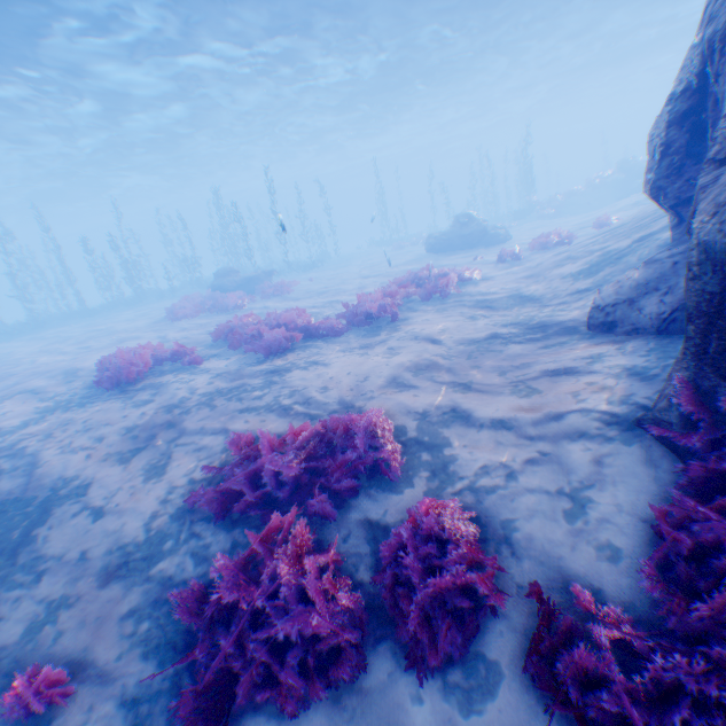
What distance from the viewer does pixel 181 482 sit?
4998mm

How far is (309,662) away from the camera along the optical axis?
116 inches

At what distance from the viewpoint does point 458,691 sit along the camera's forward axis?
2719 millimetres

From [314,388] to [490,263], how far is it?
40.1ft

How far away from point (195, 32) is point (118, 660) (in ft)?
80.2

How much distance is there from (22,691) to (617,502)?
5246 millimetres

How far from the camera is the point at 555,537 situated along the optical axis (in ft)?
10.5

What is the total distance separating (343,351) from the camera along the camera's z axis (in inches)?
327

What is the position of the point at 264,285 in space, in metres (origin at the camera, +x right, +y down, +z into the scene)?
(-5.84, -4.61, 21.72)

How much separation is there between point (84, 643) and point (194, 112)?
1330 inches

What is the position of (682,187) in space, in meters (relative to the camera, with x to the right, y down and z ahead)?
(4.99, -2.73, 5.71)

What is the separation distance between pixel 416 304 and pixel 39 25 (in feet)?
65.1

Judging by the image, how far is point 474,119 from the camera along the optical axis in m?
48.7

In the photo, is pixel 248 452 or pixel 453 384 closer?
pixel 248 452

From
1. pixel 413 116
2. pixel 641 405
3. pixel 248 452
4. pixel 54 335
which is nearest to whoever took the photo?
pixel 641 405

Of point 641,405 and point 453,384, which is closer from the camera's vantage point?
point 641,405

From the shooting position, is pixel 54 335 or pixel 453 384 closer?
pixel 453 384

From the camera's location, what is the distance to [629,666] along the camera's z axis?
246 cm

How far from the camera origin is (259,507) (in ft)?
14.4

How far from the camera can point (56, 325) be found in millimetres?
27392

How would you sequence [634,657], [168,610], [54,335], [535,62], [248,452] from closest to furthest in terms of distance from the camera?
[634,657]
[168,610]
[248,452]
[54,335]
[535,62]

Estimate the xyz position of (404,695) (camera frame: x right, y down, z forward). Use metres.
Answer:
(0.31, 2.53, 2.80)

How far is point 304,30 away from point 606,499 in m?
25.6
